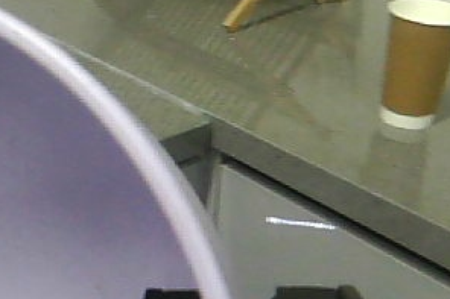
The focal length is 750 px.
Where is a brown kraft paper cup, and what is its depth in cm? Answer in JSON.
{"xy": [426, 26], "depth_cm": 78.6}
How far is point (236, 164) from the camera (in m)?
0.86
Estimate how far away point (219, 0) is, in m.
1.24
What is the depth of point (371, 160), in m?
0.78
